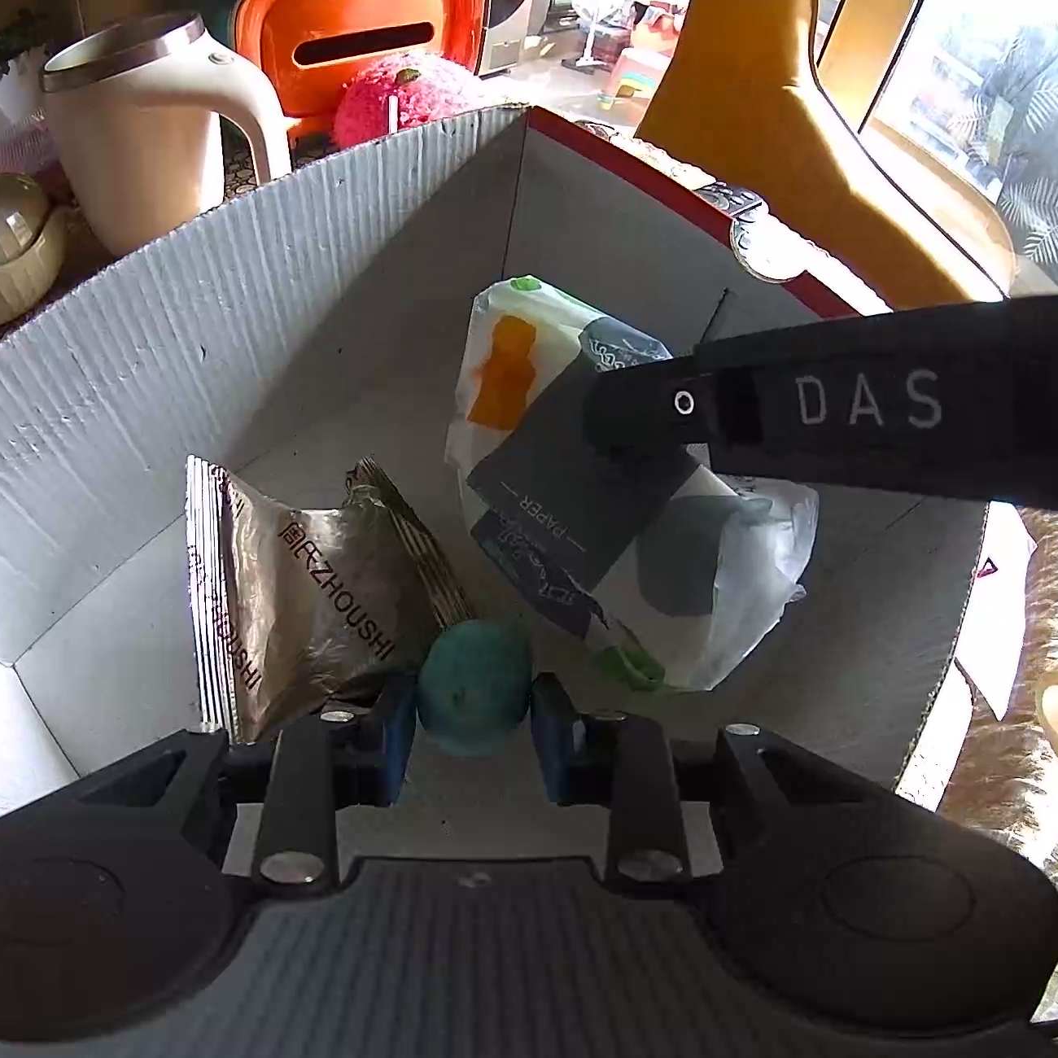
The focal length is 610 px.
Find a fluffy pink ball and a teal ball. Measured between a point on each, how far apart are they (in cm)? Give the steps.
Fluffy pink ball: at (430, 86), depth ≈ 27.1 cm
Teal ball: at (476, 674), depth ≈ 13.9 cm
Offset in the image plane ≈ 28.6 cm
Depth offset = 27.1 - 13.9 = 13.2 cm
Distance = √(offset in the image plane² + depth offset²) = √(28.6² + 13.2²) = 31.5 cm
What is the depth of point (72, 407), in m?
0.14
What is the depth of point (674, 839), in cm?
6.3
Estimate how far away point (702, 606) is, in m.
0.12
